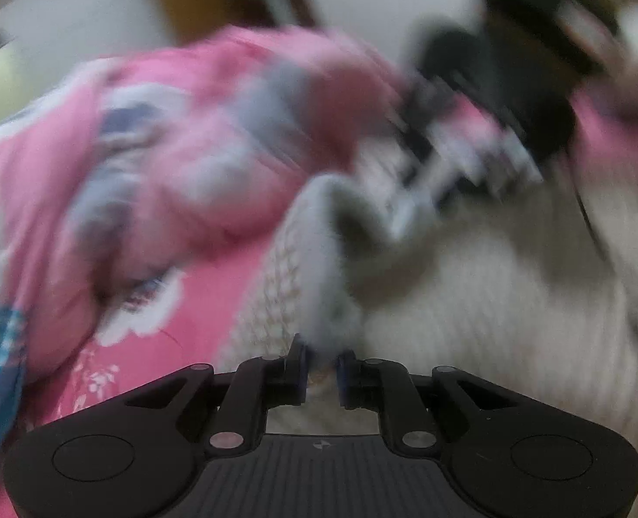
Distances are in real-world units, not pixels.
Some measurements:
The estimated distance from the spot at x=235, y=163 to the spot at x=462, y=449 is 320 millimeters.
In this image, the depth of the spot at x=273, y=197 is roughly 340 millimeters.
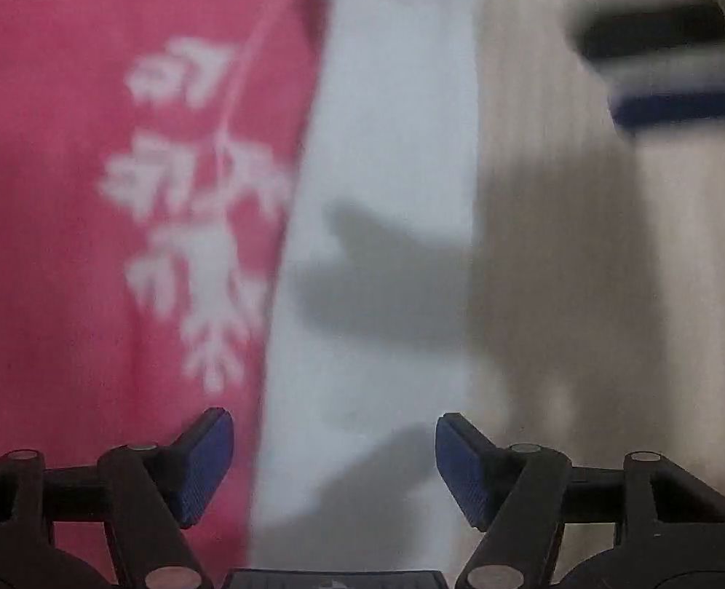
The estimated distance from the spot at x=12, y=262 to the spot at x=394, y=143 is 143 millimeters.
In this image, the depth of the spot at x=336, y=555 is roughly 158 millimeters.
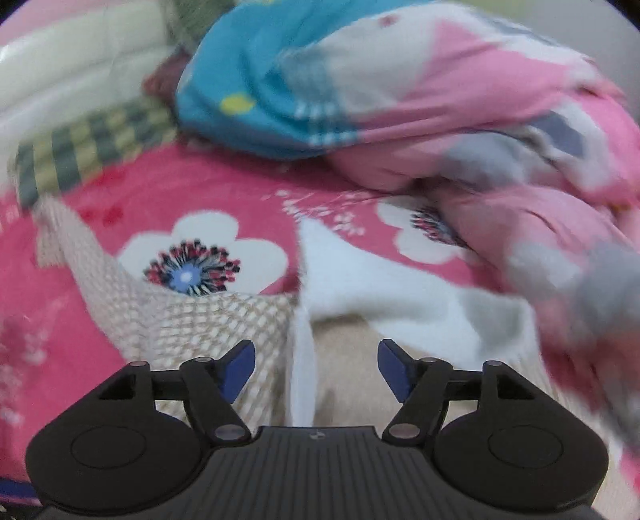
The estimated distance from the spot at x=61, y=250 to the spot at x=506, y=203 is 609 millimeters.
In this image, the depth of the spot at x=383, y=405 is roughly 223 millimeters.
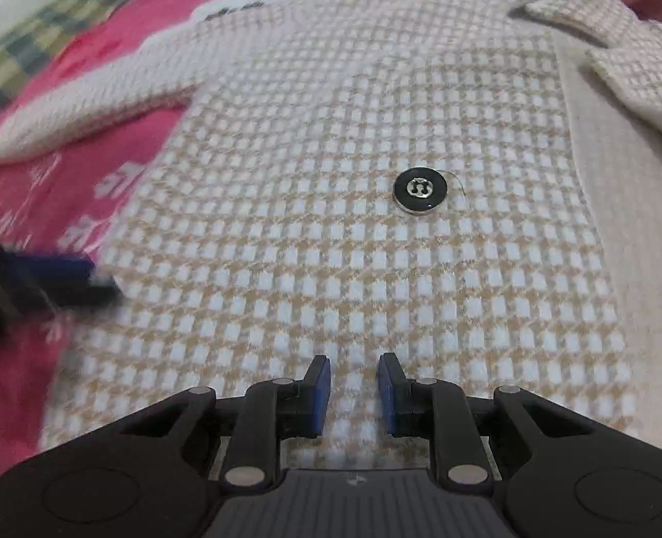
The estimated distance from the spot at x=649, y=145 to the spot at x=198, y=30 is 401 millimeters.
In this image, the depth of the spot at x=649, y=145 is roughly 162 millimeters.
